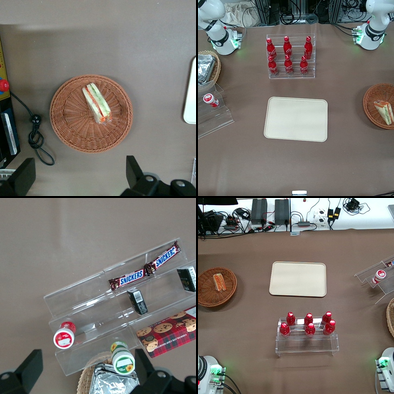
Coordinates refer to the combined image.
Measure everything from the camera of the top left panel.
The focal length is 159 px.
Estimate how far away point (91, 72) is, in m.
0.581
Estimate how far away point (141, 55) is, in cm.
56.9
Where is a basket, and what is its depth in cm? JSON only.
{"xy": [73, 130], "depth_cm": 61.5}
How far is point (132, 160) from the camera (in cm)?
13.4
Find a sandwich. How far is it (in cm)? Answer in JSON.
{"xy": [97, 103], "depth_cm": 50.7}
